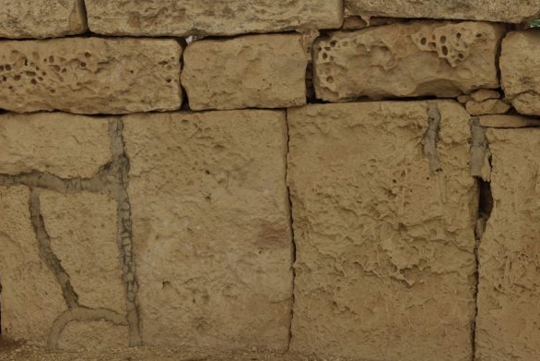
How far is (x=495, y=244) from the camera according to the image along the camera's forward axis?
3.50m

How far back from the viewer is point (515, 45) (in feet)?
10.9

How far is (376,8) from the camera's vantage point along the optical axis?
11.3 feet

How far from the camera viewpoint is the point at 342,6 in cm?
350

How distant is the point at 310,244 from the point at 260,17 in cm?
90

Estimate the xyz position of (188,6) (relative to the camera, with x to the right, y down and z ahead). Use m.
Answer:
(-0.31, -0.66, 3.55)

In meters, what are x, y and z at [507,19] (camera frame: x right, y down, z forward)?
(0.84, -0.57, 3.32)

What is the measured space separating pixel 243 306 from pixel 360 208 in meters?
0.63

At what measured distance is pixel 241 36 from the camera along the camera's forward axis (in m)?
3.59

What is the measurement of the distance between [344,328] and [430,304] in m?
0.35

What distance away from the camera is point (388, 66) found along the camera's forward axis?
3.48 m

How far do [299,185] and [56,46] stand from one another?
1.09m

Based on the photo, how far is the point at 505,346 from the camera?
3539 mm

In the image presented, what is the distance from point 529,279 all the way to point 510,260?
9cm

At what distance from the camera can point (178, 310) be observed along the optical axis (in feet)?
12.6

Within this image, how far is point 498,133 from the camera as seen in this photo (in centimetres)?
344

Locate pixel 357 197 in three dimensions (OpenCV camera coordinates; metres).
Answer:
(0.33, 0.06, 3.60)

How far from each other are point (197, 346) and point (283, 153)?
2.86 ft
